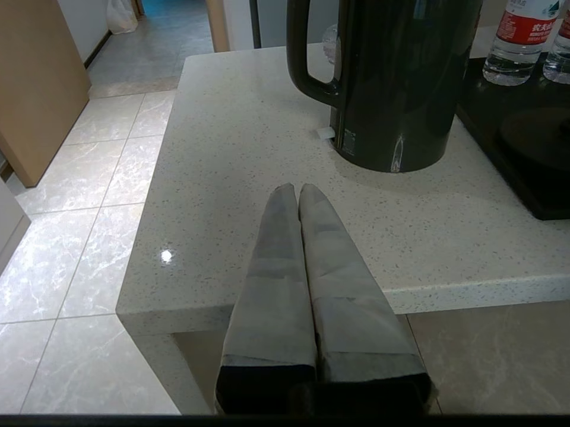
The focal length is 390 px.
In this image, the depth of the spot at pixel (199, 77) is roughly sixty-eight centimetres.
A string stretched from the spot at pixel (559, 107) to the spot at pixel (16, 110) would measure two hundred thirteen centimetres.
In this image, the depth of the spot at pixel (555, 99) is roughly fifty-six centimetres.
The actual distance between the spot at pixel (555, 99) and the spot at pixel (104, 325) is close to one hundred thirty-three centimetres.
The spot at pixel (559, 107) sits fifty-five centimetres from the camera.
Of the spot at pixel (16, 110) and the spot at pixel (113, 368), the camera is closer to the spot at pixel (113, 368).
Measured point to point, the spot at pixel (199, 77) and the spot at pixel (113, 368) are ninety-five centimetres apart.
